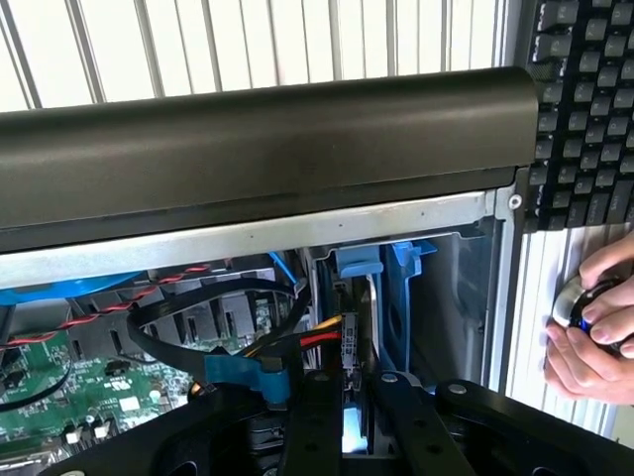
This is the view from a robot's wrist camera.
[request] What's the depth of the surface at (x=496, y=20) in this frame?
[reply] 27.4 centimeters
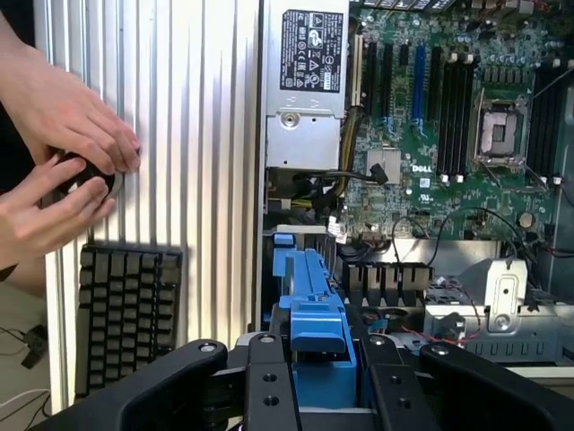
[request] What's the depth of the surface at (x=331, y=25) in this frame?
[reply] 29.0 centimeters
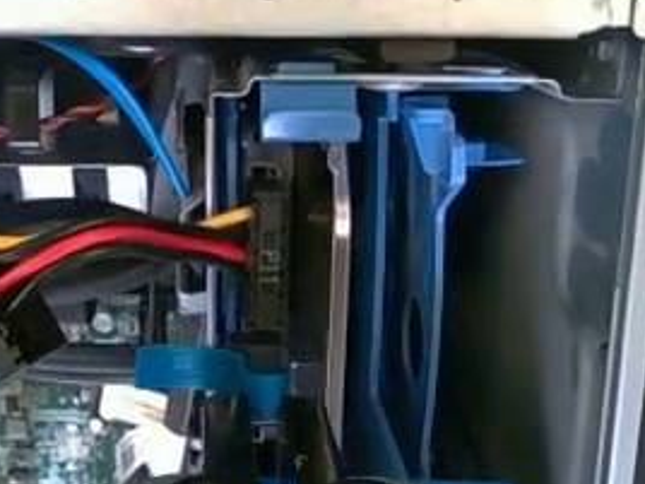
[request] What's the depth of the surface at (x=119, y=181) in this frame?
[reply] 21.3 centimeters
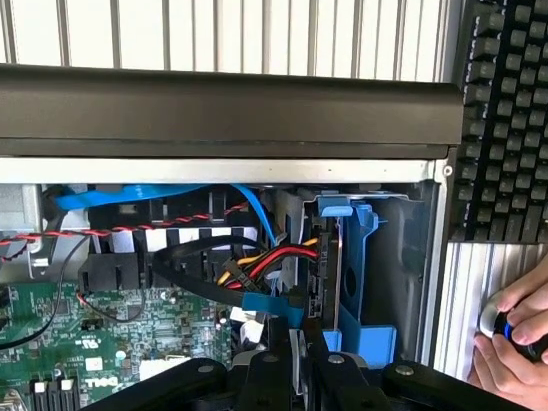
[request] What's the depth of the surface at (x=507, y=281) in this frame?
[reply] 42.4 centimeters
